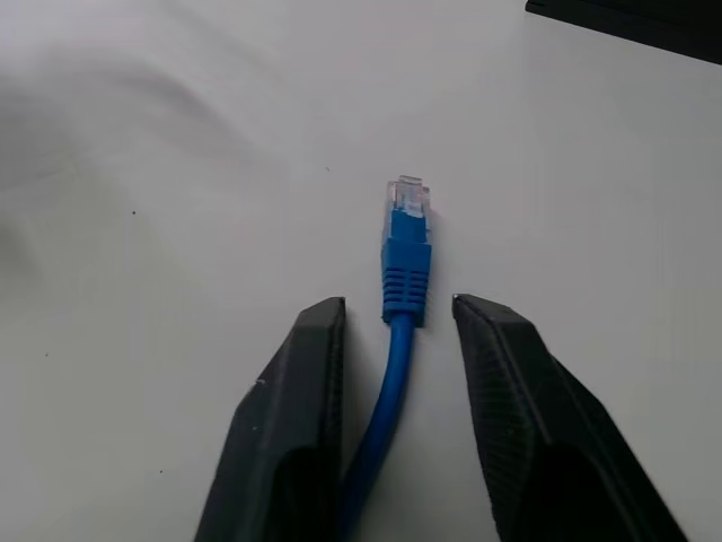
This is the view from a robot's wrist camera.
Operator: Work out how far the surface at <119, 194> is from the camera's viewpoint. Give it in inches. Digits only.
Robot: 5.2
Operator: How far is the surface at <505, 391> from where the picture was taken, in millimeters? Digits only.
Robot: 67
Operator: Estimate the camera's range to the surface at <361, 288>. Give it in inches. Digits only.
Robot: 4.3
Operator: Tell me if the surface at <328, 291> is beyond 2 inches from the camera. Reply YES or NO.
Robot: YES.
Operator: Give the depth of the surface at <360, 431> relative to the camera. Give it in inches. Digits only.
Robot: 3.4
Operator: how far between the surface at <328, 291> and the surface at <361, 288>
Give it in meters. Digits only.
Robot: 0.008
